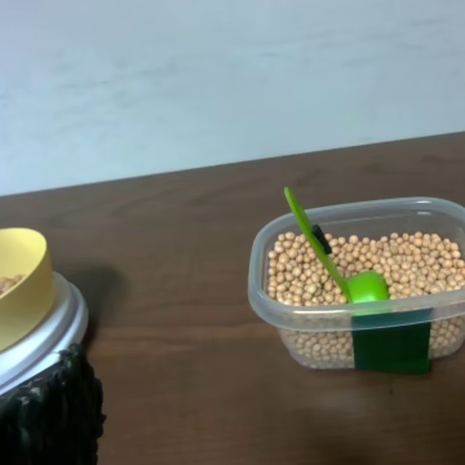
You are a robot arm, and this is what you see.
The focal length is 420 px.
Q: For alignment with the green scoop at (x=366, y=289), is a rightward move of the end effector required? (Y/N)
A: Y
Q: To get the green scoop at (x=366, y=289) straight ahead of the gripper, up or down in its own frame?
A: down
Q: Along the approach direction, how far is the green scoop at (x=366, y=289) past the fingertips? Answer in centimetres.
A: 16.0 cm
